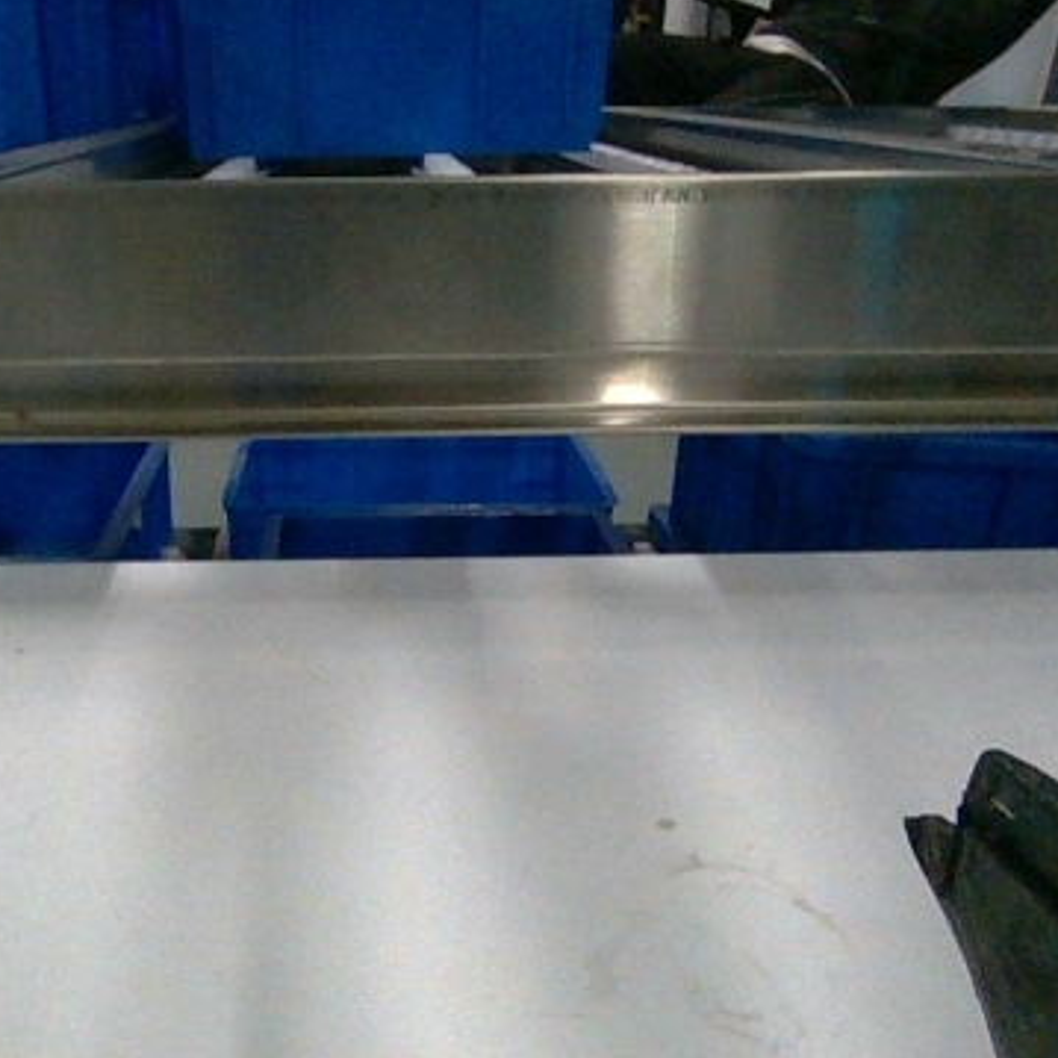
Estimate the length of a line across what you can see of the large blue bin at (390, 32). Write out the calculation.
Actual size ≈ 31.7 cm
Opposite edges: (178, 38), (608, 27)
Size in the image = √((608 - 178)² + (38 - 27)²) = 430 px
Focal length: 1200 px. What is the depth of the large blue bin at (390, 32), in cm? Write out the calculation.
Distance = focal length × actual size / size in the image = 1200 × 31.7 / 430 = 88.5 cm
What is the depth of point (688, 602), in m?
0.521
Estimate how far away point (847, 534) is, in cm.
82.7
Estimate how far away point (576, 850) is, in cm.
39.4
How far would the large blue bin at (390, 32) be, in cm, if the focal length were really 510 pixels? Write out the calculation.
Distance = focal length × actual size / size in the image = 510 × 31.7 / 430 = 37.6 cm
